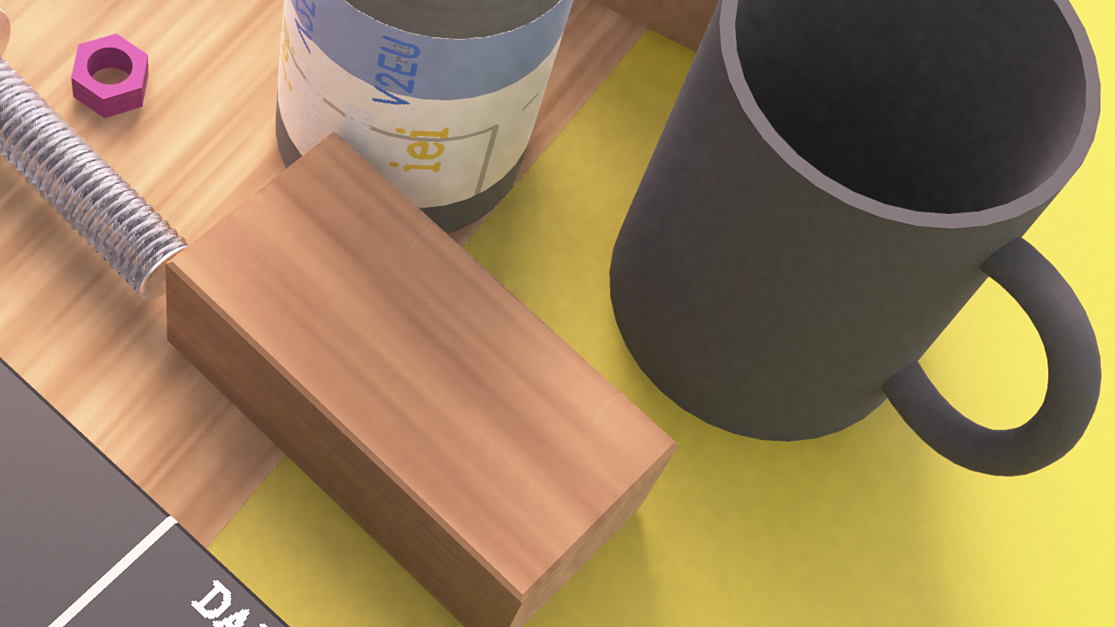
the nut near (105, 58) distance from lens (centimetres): 42.9
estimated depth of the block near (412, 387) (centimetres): 36.8
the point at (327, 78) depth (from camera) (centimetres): 38.0
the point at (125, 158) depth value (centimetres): 42.3
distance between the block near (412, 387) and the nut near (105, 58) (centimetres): 12.3
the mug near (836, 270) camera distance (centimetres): 35.0
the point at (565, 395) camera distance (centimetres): 37.3
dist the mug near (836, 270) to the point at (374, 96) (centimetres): 10.2
